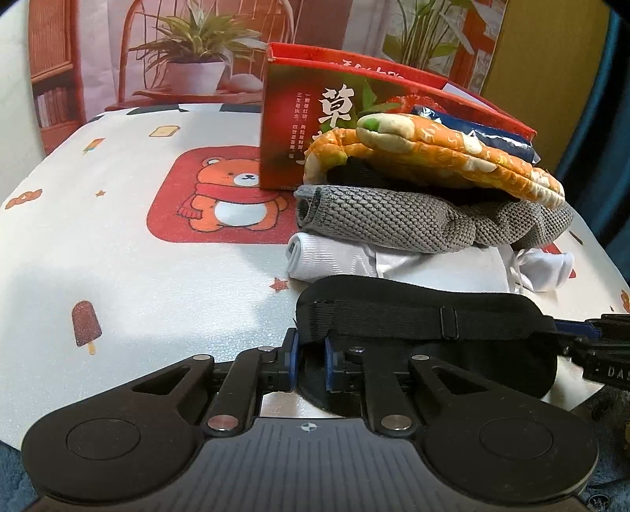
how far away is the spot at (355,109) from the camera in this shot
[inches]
8.5
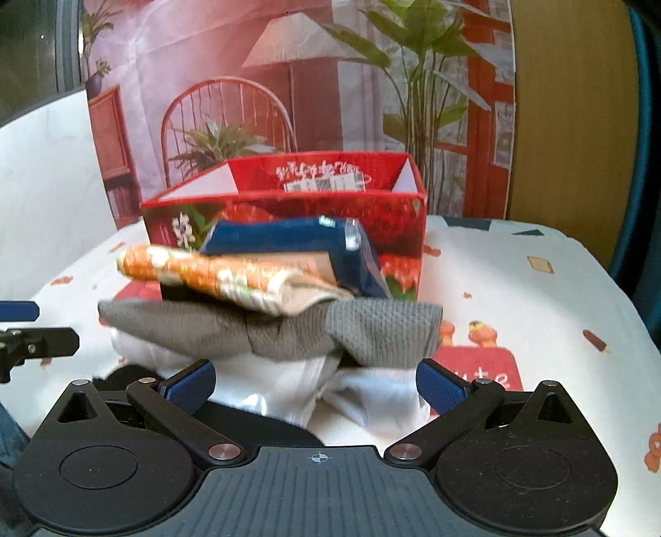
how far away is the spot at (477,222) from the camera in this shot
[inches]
20.6
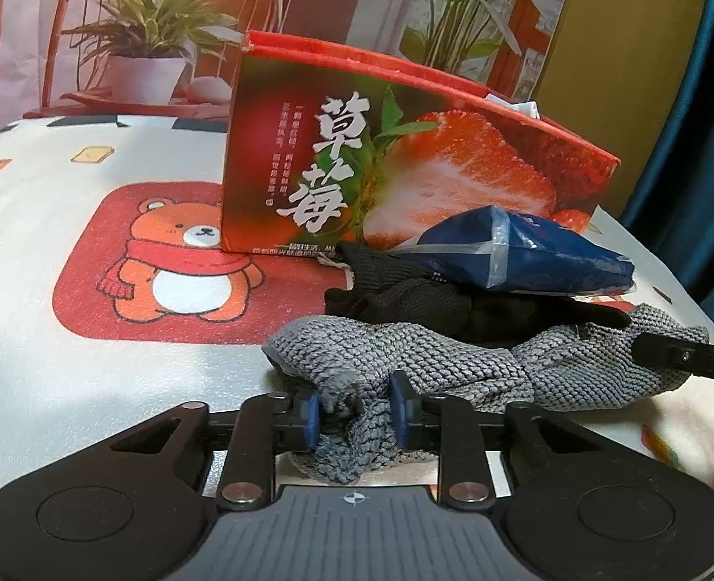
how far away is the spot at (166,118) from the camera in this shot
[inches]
16.4
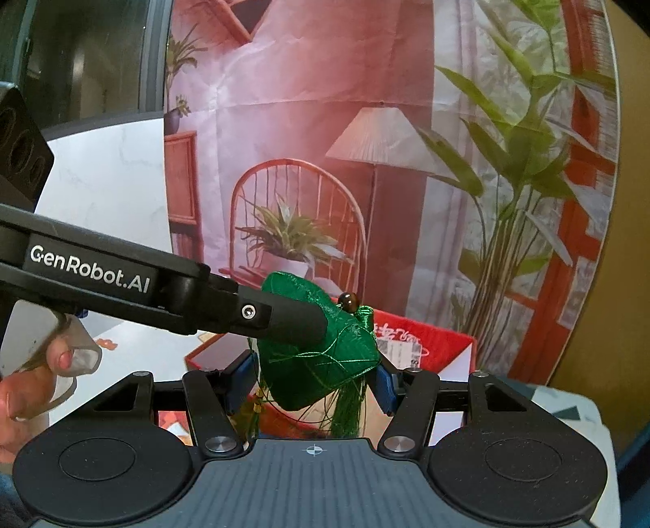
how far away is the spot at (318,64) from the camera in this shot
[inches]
22.0
